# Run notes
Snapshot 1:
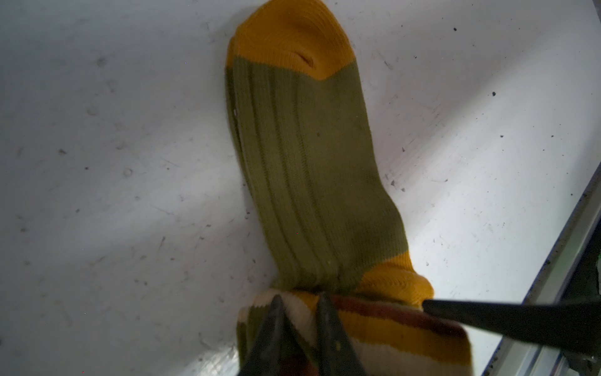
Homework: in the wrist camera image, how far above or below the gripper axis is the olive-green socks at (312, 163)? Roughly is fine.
45 millimeters up

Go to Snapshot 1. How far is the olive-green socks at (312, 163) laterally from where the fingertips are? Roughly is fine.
9 millimeters to the right

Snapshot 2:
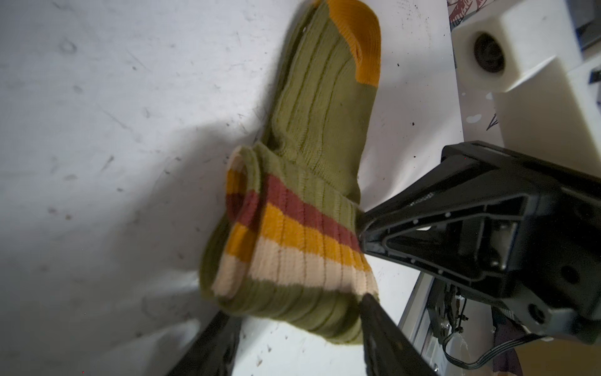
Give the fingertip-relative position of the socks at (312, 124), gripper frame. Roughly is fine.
9 millimeters to the right / 62 millimeters up / 57 millimeters forward

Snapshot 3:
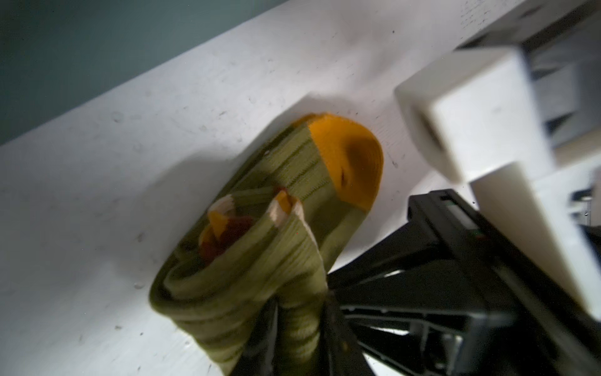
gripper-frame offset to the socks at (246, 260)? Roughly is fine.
19 millimeters to the left / 27 millimeters up / 2 millimeters back

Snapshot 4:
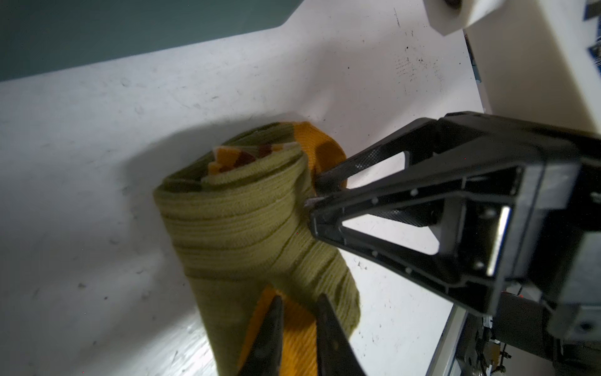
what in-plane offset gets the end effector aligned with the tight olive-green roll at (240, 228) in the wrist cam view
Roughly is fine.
25 millimeters to the left / 30 millimeters up

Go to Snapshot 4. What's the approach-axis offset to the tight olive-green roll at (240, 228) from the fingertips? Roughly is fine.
13 millimeters

